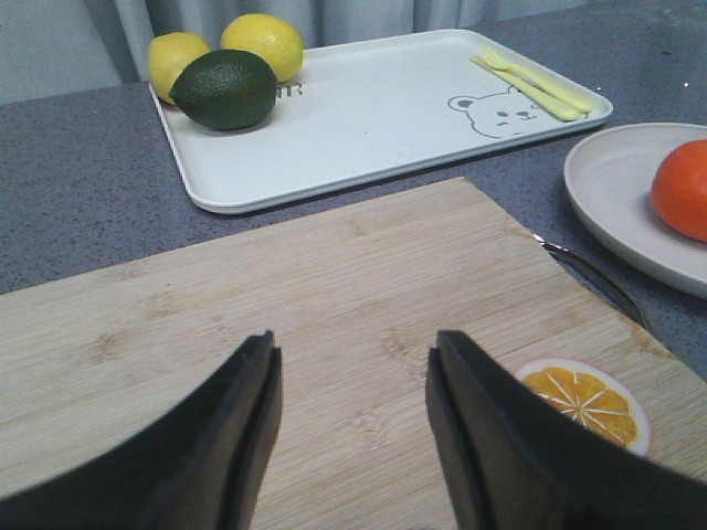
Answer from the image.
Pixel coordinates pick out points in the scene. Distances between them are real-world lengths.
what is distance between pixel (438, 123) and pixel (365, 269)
around 21.8cm
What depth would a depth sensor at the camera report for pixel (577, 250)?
around 34.7cm
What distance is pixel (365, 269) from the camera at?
around 31.5cm
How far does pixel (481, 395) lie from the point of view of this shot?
around 8.9cm
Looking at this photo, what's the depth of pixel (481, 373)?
around 9.4cm
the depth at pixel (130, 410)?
around 24.2cm
